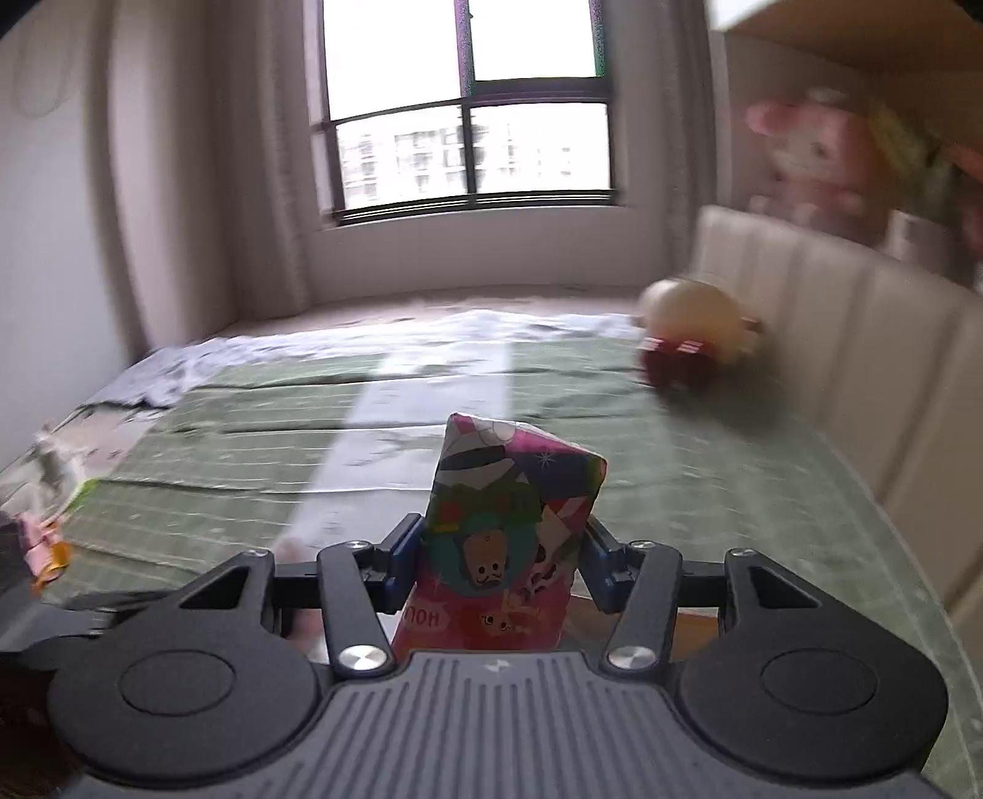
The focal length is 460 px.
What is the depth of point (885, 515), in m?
0.422
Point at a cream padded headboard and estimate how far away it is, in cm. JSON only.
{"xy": [859, 343], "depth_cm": 49.8}
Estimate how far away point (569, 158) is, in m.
1.870
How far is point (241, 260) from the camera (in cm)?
196.7
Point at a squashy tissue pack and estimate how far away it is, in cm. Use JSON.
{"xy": [510, 541], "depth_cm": 11.6}
